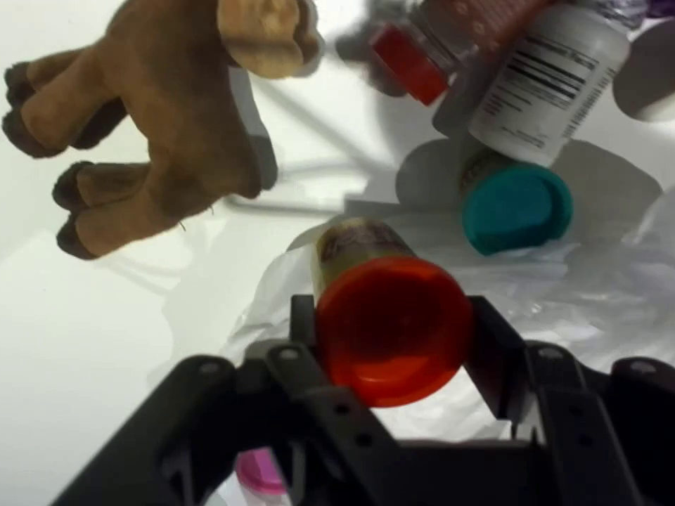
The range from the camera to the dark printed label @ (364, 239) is 17.6 cm.
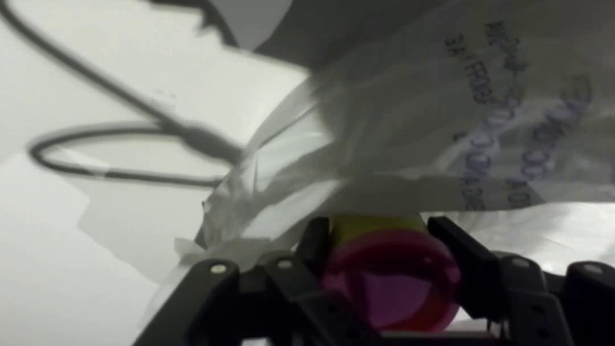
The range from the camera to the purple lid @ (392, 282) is 14.2 cm.
